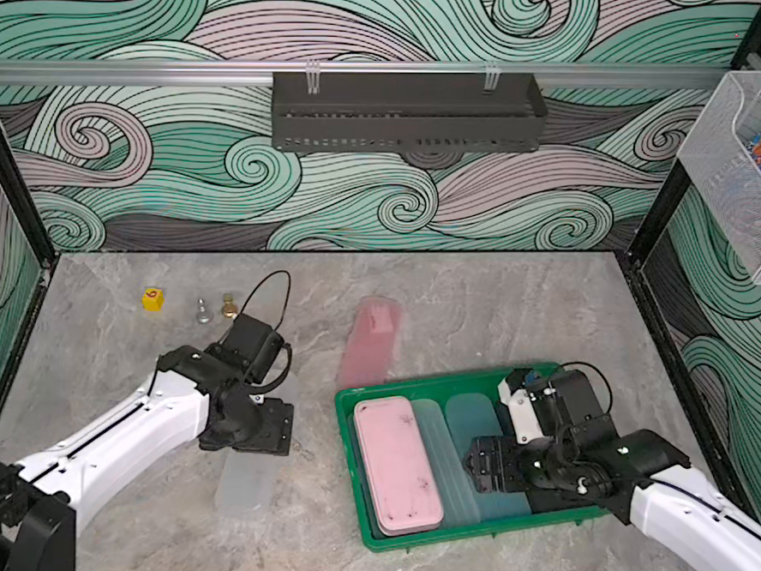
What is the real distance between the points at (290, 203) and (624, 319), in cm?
65.3
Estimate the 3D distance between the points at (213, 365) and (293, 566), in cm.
36.7
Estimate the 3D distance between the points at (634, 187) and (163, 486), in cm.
98.8
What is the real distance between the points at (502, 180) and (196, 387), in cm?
79.2
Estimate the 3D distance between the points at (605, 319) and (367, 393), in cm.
49.1
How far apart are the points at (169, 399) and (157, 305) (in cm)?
58.4
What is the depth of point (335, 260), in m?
1.236
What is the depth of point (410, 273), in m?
1.208
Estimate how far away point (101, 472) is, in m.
0.485
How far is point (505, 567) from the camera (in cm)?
85.6
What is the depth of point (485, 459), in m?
0.757
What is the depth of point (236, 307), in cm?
114.8
